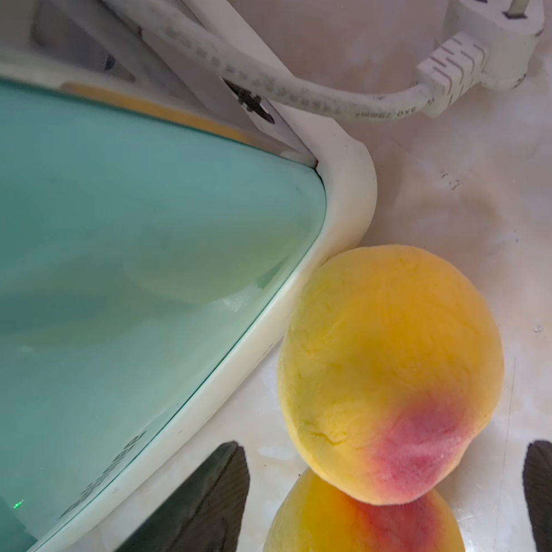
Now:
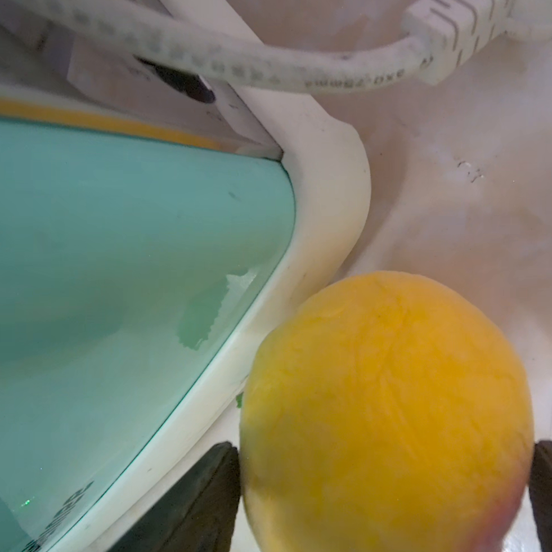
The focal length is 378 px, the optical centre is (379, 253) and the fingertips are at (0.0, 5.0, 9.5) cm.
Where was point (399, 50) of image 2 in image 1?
[413, 94]
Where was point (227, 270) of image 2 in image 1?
[272, 250]
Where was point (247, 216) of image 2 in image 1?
[296, 206]
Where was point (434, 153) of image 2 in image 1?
[424, 166]
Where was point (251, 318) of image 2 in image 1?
[285, 291]
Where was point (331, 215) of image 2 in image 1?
[350, 209]
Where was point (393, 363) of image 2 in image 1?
[401, 313]
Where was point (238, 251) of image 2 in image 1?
[287, 232]
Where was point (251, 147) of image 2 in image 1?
[295, 155]
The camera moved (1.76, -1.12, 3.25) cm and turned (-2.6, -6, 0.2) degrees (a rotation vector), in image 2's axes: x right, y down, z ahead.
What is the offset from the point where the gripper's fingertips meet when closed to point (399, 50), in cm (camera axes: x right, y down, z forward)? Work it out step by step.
Match in image 1: (413, 94)
Lens distortion: small
Corrected for the turn = (413, 94) rotated by (2.6, 6, -0.2) degrees = (454, 71)
Parallax in x = 454 - 399 = 55 px
Pixels from centre = 454 - 379 = 75 px
Depth = (focal length * move right - pixels from centre * move ahead) / parallax = (378 * 1.76 - 75 * 3.25) / 55 = (665.28 - 243.75) / 55 = 421.53 / 55 = 7.7 cm
Right of the camera ~ 0.4 cm
Down from the camera ~ -3.8 cm
Offset = (right, down, depth) - fingertips = (0.4, -3.8, 7.7) - (0.0, 5.0, 9.5) = (0.4, -8.8, -1.8) cm
Would closing now pinch that exact spot? no
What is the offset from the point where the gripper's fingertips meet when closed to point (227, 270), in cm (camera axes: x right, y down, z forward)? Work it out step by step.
Match in image 1: (272, 250)
Lens distortion: small
Corrected for the turn = (272, 250) rotated by (2.6, 6, -0.2) degrees = (314, 233)
Parallax in x = 314 - 227 = 87 px
Pixels from centre = 314 - 379 = -65 px
Depth = (focal length * move right - pixels from centre * move ahead) / parallax = (378 * 1.76 - (-65) * 3.25) / 87 = (665.28 - (-211.25)) / 87 = 876.53 / 87 = 10.1 cm
Right of the camera = (x - centre x) * depth / focal length = (227 - 379) * 10.1 / 378 = -4.1 cm
Down from the camera = (y - centre y) * depth / focal length = (270 - 253) * 10.1 / 378 = 0.5 cm
Offset = (right, down, depth) - fingertips = (-4.1, 0.5, 10.1) - (0.0, 5.0, 9.5) = (-4.1, -4.5, 0.6) cm
Would closing now pinch that exact spot? no
